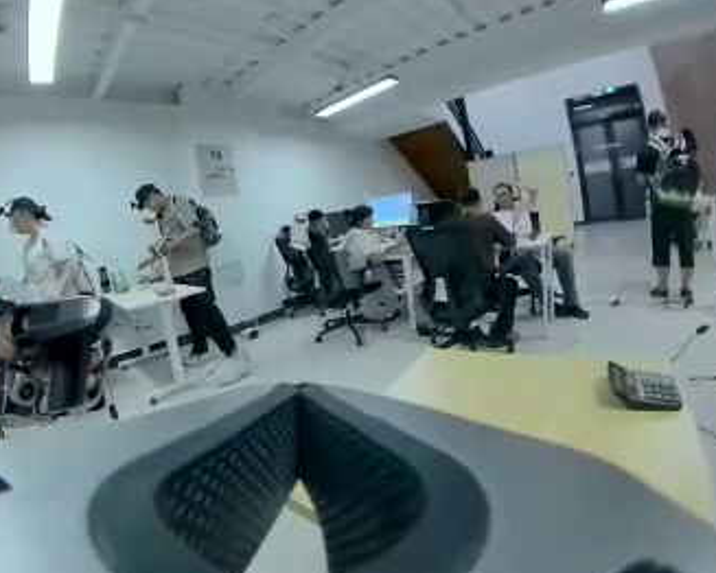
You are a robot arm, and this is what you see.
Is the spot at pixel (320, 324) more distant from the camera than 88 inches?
yes
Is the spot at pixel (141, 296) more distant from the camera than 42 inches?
yes
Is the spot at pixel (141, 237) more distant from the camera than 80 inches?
yes
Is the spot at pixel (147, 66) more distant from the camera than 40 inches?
yes
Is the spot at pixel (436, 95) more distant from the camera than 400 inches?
no
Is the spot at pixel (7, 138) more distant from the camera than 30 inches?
yes
